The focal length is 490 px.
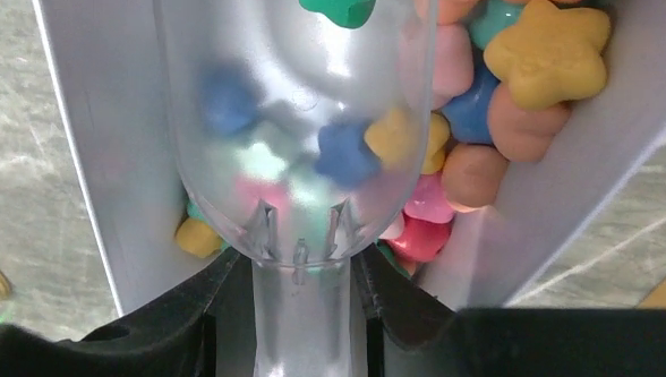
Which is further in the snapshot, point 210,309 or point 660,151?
point 660,151

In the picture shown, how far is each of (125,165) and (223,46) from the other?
4.5 centimetres

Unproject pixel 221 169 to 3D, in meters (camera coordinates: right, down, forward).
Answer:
(-0.026, -0.005, 0.115)

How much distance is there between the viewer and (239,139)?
114 millimetres

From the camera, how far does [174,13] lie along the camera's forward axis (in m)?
0.110

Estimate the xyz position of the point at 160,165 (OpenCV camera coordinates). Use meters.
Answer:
(-0.056, -0.007, 0.157)

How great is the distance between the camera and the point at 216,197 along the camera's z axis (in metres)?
0.116

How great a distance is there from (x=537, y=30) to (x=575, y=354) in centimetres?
8.1

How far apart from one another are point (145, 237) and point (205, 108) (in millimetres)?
68

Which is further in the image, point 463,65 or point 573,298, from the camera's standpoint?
point 573,298

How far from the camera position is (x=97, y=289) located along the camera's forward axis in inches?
11.95

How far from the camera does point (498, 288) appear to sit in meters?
0.113

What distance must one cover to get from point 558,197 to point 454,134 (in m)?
0.044

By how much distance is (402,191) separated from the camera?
0.400 ft

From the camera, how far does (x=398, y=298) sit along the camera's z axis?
90mm

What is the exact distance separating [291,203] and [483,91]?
2.21 inches

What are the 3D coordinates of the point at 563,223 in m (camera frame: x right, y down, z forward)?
(0.043, 0.006, 0.092)

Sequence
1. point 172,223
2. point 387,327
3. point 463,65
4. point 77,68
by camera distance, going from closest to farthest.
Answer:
point 387,327, point 77,68, point 463,65, point 172,223

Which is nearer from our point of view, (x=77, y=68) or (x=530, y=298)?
(x=77, y=68)

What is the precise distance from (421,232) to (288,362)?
0.226 ft

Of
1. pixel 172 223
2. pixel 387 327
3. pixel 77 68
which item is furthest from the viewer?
pixel 172 223

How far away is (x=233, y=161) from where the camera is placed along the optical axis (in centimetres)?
11.5

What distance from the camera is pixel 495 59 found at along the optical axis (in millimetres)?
102
